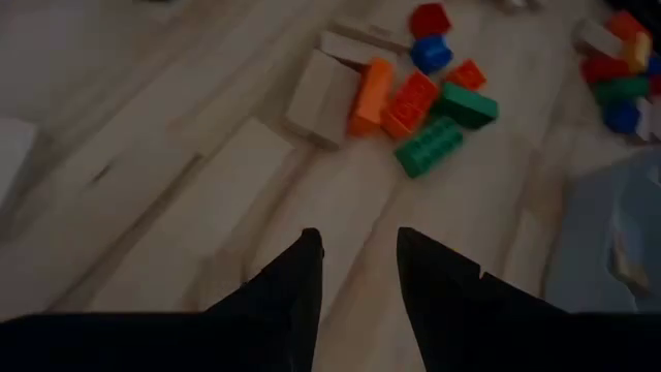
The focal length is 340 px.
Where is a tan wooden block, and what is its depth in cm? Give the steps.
Location: (328, 83)
Opposite edges: (297, 89), (350, 110)
Size in pixels = √((350 - 297)² + (110 - 89)²) = 57 px
True size ≈ 4.8 cm
Distance from the camera = focal length · true size / size in pixels = 340 · 4.8 / 57 = 28.6 cm
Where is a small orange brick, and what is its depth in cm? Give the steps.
Location: (377, 76)
Opposite edges: (362, 134), (382, 59)
Size in pixels = √((382 - 362)² + (134 - 59)²) = 78 px
True size ≈ 6.9 cm
Distance from the camera = focal length · true size / size in pixels = 340 · 6.9 / 78 = 30.1 cm
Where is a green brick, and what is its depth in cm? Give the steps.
Location: (430, 146)
Opposite edges: (419, 133), (440, 159)
Size in pixels = √((440 - 419)² + (159 - 133)²) = 33 px
True size ≈ 3.1 cm
Distance from the camera = focal length · true size / size in pixels = 340 · 3.1 / 33 = 31.9 cm
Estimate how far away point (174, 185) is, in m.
0.238
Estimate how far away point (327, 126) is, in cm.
27.8
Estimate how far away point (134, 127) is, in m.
0.238
